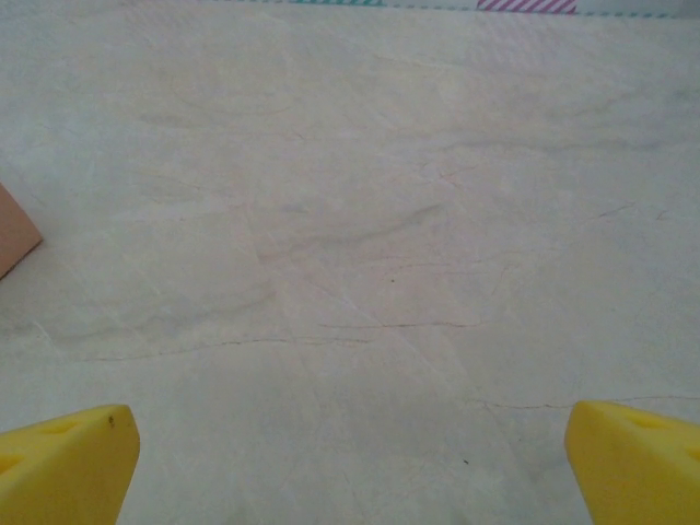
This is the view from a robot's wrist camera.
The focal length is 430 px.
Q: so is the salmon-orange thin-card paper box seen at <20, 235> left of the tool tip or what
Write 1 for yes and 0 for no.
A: 1
